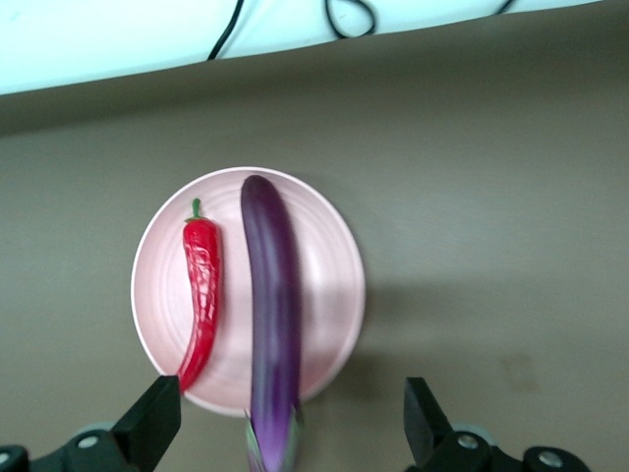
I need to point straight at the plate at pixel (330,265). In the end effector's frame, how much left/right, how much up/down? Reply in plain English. Move 2.1cm right and 2.9cm up.
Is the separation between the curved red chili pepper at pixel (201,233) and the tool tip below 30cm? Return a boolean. true
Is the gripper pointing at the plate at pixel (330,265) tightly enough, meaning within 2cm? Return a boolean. false
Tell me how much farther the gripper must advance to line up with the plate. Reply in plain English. It's 14.9cm.
